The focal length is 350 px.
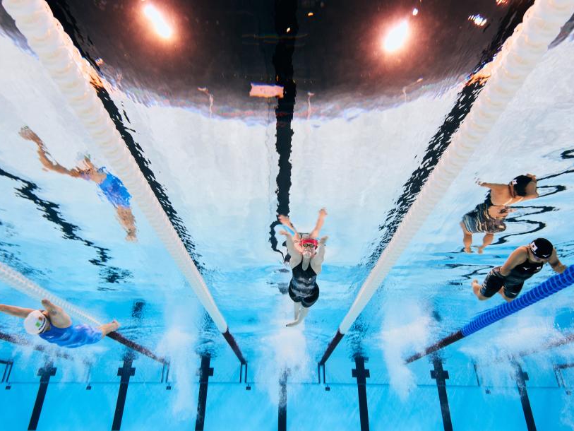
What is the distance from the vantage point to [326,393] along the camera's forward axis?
16.4 m

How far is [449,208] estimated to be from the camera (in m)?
5.73

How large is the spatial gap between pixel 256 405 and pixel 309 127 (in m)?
15.9

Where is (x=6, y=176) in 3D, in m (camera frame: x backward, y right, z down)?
(-5.22, -4.18, -0.58)

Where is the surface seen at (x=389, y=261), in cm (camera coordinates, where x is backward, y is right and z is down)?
(-480, 141, 63)

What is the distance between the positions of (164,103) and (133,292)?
7767 millimetres

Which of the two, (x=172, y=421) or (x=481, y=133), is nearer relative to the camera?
(x=481, y=133)

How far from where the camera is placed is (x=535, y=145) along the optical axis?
428 cm

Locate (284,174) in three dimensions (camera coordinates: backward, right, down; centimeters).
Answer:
(-483, -4, -56)

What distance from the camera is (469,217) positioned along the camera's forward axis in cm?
581

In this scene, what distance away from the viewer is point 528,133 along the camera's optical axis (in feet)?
13.4

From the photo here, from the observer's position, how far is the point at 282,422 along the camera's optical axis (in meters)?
16.1

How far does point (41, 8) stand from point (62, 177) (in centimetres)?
390

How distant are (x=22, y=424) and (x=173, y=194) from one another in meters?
18.8

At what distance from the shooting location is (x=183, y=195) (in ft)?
17.7

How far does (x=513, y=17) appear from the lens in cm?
283

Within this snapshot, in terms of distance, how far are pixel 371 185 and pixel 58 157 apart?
4.31 metres

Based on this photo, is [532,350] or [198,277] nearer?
[198,277]

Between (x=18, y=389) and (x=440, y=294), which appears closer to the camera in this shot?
(x=440, y=294)

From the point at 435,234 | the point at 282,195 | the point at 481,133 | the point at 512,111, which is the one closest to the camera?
the point at 481,133

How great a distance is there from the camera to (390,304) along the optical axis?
10.5m

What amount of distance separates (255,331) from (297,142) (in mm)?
10603

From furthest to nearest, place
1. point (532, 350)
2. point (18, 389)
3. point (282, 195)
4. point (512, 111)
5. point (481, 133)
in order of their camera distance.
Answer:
1. point (18, 389)
2. point (532, 350)
3. point (282, 195)
4. point (512, 111)
5. point (481, 133)
